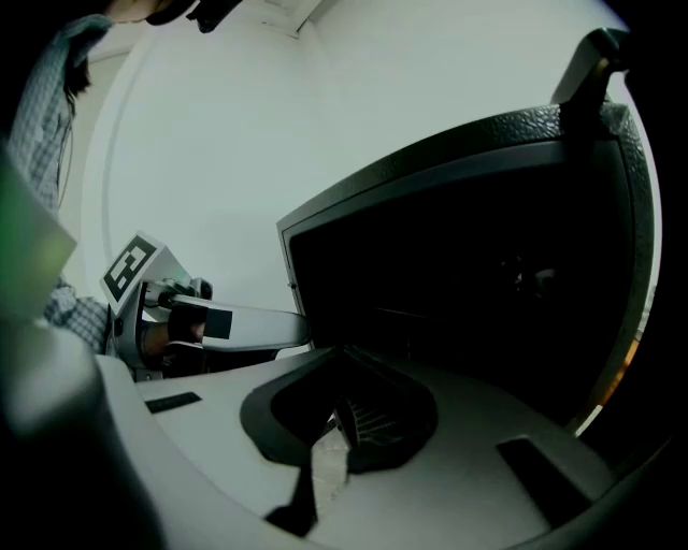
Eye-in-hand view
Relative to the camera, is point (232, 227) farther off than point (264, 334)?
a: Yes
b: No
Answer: a
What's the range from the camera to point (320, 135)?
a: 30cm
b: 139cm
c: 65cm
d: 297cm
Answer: c
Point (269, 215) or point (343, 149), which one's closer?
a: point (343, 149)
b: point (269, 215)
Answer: b
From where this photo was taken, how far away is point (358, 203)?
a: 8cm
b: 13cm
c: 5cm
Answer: b
